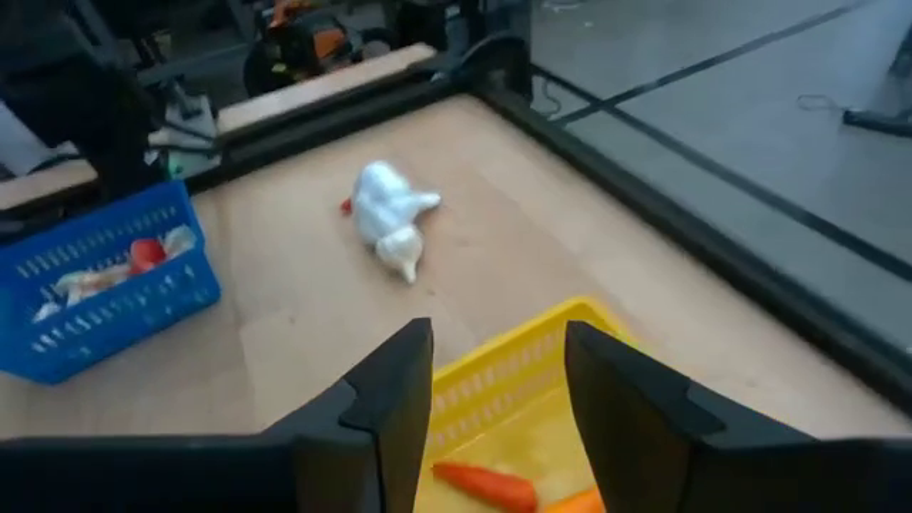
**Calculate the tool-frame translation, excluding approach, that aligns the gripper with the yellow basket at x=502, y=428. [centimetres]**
right: 1.4 centimetres; down: 11.7 centimetres

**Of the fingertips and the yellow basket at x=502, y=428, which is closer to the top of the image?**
the fingertips

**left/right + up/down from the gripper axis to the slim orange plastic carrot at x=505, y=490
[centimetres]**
right: 1.2 centimetres; down: 12.6 centimetres

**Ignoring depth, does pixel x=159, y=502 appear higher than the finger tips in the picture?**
no

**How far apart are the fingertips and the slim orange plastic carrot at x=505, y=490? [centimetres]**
~14.6 centimetres

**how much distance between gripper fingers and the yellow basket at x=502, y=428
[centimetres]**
~15.9 centimetres

